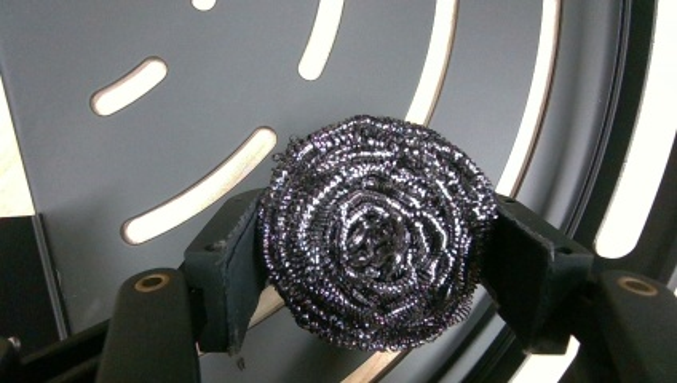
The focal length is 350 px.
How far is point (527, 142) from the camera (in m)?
0.126
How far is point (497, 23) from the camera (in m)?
0.125
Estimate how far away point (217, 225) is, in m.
0.076
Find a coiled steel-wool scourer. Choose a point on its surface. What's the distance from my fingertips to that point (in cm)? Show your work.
Where the fingertips would meet: pixel (368, 214), depth ≈ 11.4 cm
Coiled steel-wool scourer: pixel (377, 213), depth ≈ 7.6 cm
Ahead = object depth - fingertip depth = 7.6 - 11.4 = -3.8 cm
Right of the fingertips ≈ -0.1 cm
Down from the fingertips ≈ -0.3 cm
Distance = √(ahead² + right² + down²) = √((-3.8)² + (-0.1)² + (-0.3)²) = 3.8 cm
